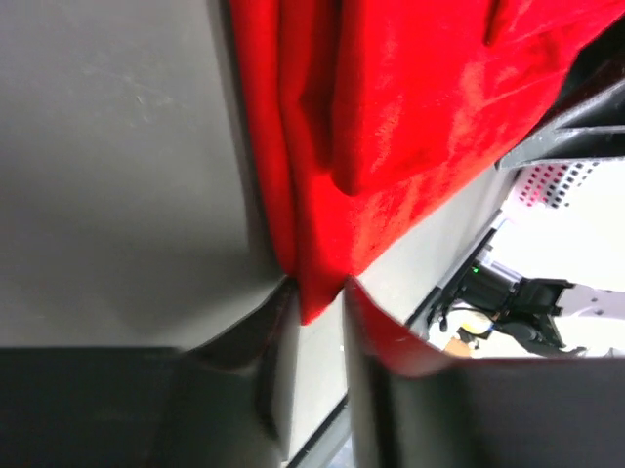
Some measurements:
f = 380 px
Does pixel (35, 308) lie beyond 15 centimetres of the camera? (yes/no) No.
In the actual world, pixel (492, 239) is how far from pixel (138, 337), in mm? About 585 millimetres.
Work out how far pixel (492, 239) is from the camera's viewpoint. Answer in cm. About 59.1 centimetres.
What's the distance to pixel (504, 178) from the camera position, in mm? About 461 millimetres.
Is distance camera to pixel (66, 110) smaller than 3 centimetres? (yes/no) No.
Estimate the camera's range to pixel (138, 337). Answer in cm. About 10.2 centimetres.
